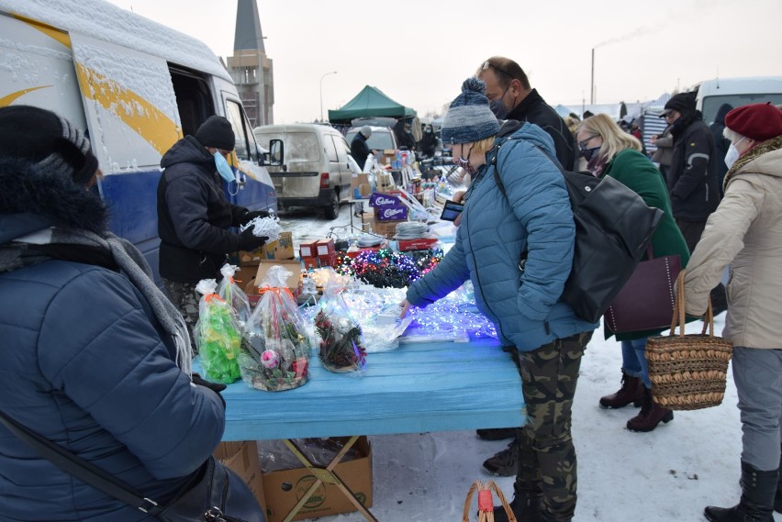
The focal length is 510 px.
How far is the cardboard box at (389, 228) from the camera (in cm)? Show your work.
Edge pixels: (373, 220), (406, 221)
Actual size ≈ 31.8 cm
Size in the image = √((406 - 373)² + (221 - 220)²) = 33 px
Depth = focal length · actual size / size in the image = 510 · 31.8 / 33 = 491.5 cm
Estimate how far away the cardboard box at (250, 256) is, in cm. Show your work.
Edge pixels: (239, 260), (265, 253)
Actual size ≈ 19.0 cm
Size in the image = √((265 - 239)² + (260 - 253)²) = 27 px
Depth = focal length · actual size / size in the image = 510 · 19.0 / 27 = 358.9 cm
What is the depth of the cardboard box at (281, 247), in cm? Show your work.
Edge pixels: (263, 247), (293, 247)
Actual size ≈ 21.1 cm
Size in the image = 293 - 263 = 30 px
Depth = focal length · actual size / size in the image = 510 · 21.1 / 30 = 358.7 cm
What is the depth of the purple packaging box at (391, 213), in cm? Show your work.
Edge pixels: (374, 212), (408, 212)
Actual size ≈ 33.1 cm
Size in the image = 408 - 374 = 34 px
Depth = focal length · actual size / size in the image = 510 · 33.1 / 34 = 496.5 cm
